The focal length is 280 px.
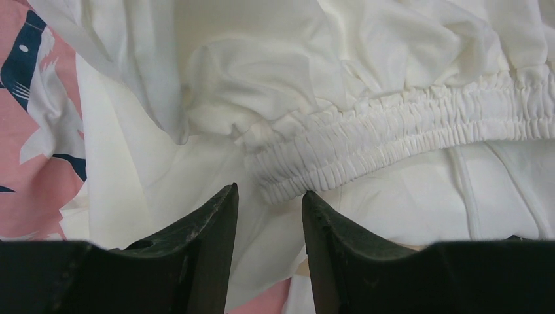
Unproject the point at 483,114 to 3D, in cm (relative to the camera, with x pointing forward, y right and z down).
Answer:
(15.2, 11.5, -2.4)

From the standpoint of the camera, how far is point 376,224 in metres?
0.171

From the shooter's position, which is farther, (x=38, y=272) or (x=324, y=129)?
(x=324, y=129)

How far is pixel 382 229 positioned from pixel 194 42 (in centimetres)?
14.8

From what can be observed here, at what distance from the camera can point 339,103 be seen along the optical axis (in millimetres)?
141

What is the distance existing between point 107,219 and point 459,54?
22.2cm

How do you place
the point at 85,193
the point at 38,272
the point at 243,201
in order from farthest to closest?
1. the point at 85,193
2. the point at 243,201
3. the point at 38,272

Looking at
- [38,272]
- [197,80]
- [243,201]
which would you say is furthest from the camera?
[243,201]

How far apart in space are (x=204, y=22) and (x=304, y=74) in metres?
0.052

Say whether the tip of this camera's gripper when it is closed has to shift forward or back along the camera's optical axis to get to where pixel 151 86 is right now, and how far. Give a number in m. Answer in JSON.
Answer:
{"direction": "back", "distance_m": 0.025}

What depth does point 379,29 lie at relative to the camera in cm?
14.1

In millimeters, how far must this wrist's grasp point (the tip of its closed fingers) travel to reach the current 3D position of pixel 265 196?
4

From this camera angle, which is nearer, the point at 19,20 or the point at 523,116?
the point at 523,116

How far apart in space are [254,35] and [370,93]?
0.214 feet

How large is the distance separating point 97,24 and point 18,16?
114 mm

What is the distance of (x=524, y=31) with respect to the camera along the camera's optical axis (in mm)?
144

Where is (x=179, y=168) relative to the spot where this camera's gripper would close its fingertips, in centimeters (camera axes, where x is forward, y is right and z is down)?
(2.4, -5.4, -1.2)

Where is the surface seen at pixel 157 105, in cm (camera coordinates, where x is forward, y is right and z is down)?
(12.9, -5.3, -2.5)

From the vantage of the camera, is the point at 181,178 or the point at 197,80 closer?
the point at 197,80

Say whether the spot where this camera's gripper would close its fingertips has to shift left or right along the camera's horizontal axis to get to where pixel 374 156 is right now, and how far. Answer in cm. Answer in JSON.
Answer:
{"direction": "right", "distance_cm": 5.5}

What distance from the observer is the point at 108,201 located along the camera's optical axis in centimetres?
17.3

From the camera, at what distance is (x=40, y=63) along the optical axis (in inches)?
7.19

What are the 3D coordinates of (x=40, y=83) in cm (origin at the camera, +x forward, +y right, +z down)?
(18.4, -15.2, -5.0)

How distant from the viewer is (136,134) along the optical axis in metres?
0.175

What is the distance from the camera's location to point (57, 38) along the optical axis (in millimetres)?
181

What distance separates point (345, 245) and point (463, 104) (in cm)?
12.5

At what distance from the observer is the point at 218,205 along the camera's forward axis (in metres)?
0.113
